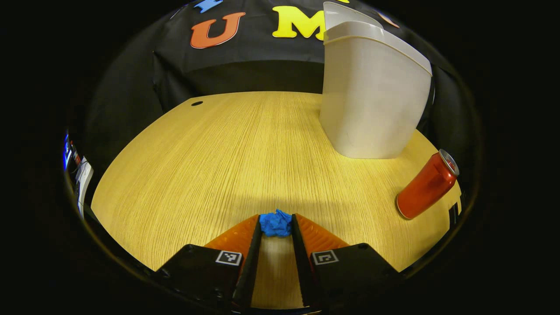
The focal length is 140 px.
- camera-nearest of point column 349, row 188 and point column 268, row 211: point column 268, row 211
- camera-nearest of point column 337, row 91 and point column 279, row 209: point column 279, row 209
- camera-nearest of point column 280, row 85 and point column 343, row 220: point column 343, row 220
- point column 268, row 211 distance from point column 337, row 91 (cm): 22.3
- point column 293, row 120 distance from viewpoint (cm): 31.0
